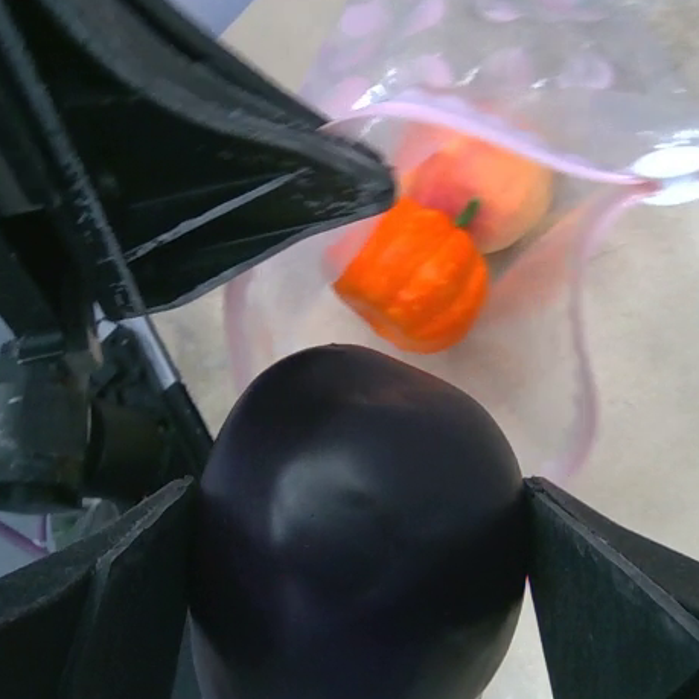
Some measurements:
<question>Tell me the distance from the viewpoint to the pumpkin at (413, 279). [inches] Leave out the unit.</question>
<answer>12.5</answer>
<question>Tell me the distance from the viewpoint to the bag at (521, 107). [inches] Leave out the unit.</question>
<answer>15.4</answer>
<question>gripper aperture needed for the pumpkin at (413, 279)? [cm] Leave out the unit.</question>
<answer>6.6</answer>
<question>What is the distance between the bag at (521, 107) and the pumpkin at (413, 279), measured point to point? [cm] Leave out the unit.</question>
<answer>15.1</answer>
